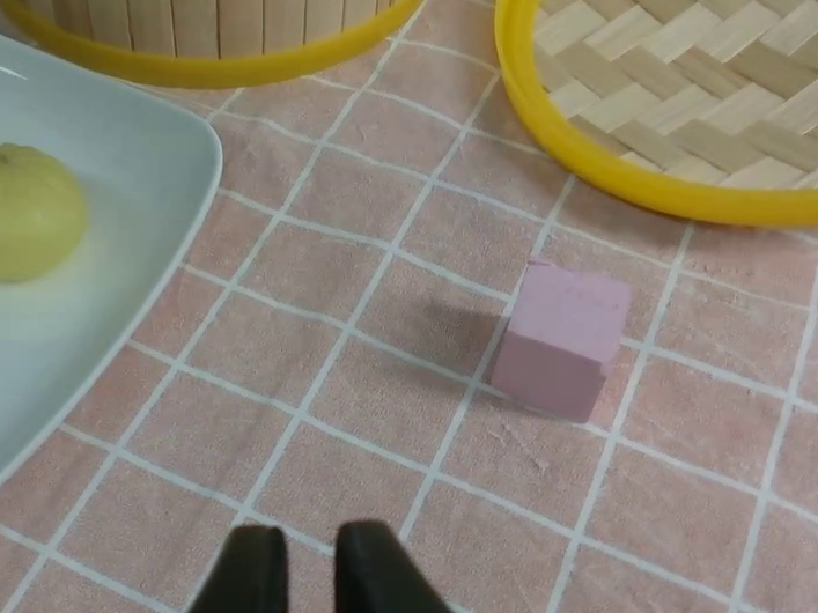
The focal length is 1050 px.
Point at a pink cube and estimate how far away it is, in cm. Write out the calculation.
Location: (568, 316)
Edge pixels: (538, 408), (583, 273)
Apparent span = √((583 - 538)² + (408 - 273)²) = 142 px
Real span ≈ 4.7 cm
Depth = focal length × real span / apparent span = 1050 × 4.7 / 142 = 34.8 cm
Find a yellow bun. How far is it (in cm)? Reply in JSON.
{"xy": [7, 204], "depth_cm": 35.5}
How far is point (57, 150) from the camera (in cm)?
42.5
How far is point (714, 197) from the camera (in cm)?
38.6
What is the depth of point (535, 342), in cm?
33.2
